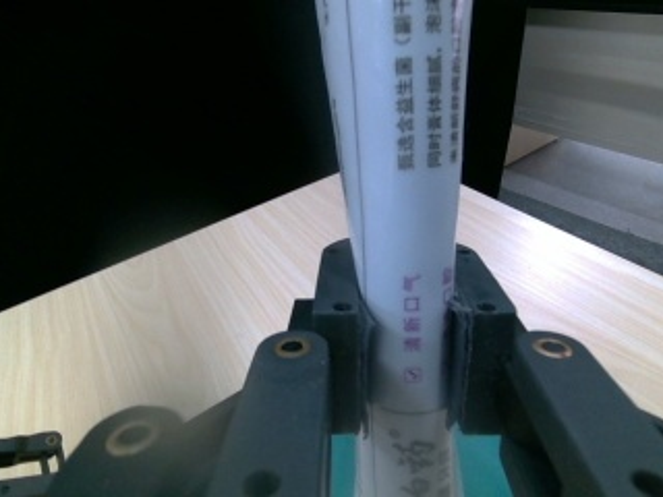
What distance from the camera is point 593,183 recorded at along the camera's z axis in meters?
1.771

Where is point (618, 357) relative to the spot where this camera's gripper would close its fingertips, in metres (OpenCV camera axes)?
(0.181, 0.068, 0.184)

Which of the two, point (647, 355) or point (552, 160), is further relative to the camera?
point (552, 160)

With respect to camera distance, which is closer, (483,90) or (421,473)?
(421,473)

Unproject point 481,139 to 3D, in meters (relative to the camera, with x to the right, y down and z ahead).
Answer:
(0.446, -0.322, 1.308)

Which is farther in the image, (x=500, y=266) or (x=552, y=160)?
(x=552, y=160)

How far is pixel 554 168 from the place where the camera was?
1912mm

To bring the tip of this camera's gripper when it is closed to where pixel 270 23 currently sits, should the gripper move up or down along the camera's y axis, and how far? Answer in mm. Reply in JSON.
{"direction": "up", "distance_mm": 403}

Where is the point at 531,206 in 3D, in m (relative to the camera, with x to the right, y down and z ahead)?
(0.784, -0.166, 1.721)

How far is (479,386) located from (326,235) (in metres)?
0.405

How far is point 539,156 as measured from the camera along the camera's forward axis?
2.020 meters

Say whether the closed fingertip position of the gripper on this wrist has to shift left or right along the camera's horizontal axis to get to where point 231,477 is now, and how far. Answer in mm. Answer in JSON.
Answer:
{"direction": "left", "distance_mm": 25}

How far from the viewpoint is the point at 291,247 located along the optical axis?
0.471m

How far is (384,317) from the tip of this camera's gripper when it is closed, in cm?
3.2

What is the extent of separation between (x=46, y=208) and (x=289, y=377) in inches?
33.18

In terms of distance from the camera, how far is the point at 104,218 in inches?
32.19

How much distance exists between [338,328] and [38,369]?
0.404m

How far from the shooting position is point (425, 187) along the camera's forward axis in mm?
71

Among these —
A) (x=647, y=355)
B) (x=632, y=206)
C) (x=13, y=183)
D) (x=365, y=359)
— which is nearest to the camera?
(x=365, y=359)

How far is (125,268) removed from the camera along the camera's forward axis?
0.491 m

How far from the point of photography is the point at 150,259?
49.6cm

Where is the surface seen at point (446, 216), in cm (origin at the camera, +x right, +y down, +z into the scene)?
(1.9, -0.5, 7.3)

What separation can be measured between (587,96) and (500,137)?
35.0 cm

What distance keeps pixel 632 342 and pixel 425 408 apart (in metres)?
0.294

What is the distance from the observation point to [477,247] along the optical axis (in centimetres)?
42.2

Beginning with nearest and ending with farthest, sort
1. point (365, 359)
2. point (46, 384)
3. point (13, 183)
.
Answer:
point (365, 359) < point (46, 384) < point (13, 183)

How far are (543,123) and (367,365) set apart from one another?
67.87 inches
